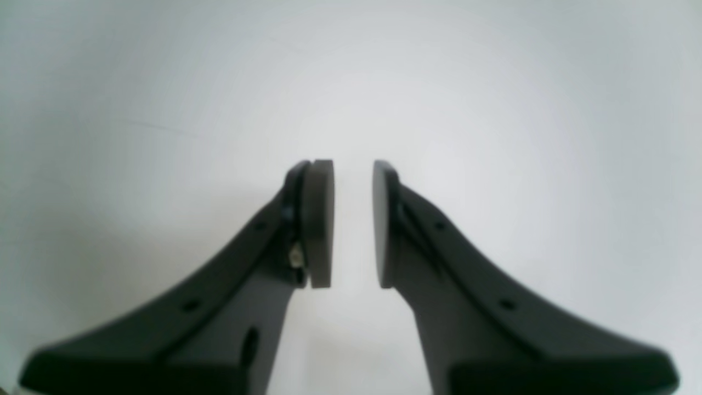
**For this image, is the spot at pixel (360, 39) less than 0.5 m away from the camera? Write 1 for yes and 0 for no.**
1

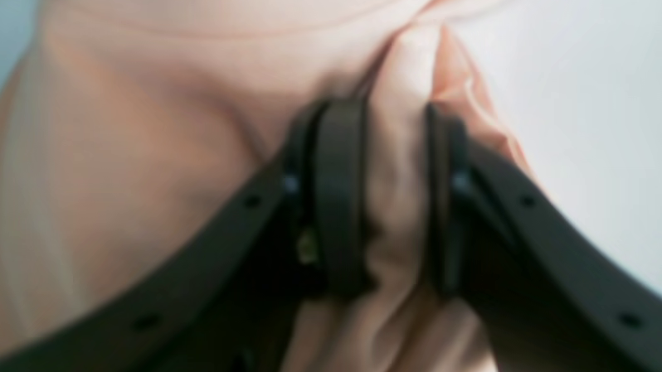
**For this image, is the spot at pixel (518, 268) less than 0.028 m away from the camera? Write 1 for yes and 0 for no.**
0

